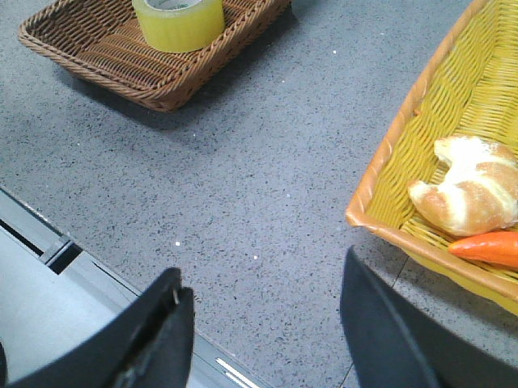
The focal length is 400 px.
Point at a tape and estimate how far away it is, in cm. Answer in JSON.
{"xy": [175, 26], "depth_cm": 48.1}
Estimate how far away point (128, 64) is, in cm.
50.8
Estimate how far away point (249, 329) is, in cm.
31.4
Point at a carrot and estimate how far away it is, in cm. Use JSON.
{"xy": [495, 246], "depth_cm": 29.9}
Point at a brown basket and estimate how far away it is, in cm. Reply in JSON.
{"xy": [92, 36], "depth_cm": 53.9}
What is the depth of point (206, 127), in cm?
45.1
